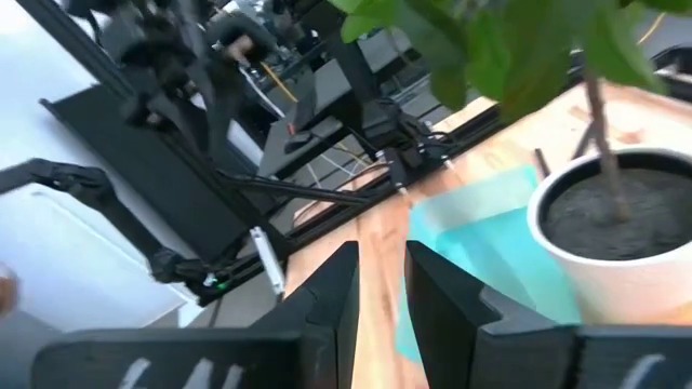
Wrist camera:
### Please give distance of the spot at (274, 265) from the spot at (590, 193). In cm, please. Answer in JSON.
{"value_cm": 61.0}

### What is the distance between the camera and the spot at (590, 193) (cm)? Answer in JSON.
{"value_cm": 32.8}

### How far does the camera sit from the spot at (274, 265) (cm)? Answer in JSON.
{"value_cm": 76.5}

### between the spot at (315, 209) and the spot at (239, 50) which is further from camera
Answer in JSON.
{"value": "spot at (315, 209)"}

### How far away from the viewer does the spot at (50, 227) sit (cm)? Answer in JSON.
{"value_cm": 276.0}

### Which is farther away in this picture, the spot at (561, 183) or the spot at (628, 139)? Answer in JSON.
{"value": "spot at (628, 139)"}

